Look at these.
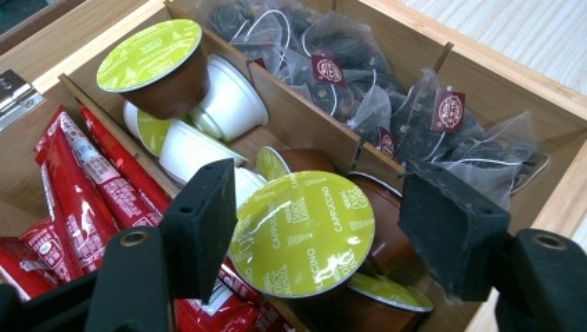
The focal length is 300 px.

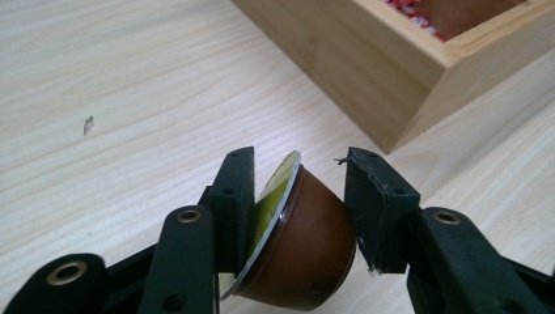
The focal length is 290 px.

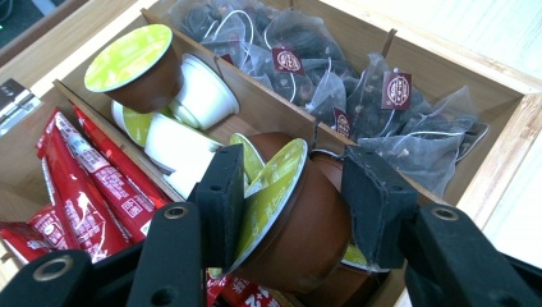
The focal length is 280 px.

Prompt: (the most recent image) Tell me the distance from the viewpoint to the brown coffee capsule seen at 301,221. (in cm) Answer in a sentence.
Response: The brown coffee capsule seen at 301,221 has a depth from the camera of 8.1 centimeters.

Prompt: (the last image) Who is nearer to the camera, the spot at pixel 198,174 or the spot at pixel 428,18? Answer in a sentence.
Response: Comparing the spot at pixel 198,174 with the spot at pixel 428,18, the nearer to the camera is the spot at pixel 198,174.

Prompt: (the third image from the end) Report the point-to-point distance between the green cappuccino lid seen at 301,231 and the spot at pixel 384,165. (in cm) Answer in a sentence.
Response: The direct distance between the green cappuccino lid seen at 301,231 and the spot at pixel 384,165 works out to 4.8 centimeters.

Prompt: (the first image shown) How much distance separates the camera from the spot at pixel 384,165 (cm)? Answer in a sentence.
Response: The spot at pixel 384,165 lies at roughly 12.7 centimeters from the camera.

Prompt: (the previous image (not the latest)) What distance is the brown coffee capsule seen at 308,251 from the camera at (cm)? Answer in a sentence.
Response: The distance between the lens and the brown coffee capsule seen at 308,251 is 8.0 centimeters.

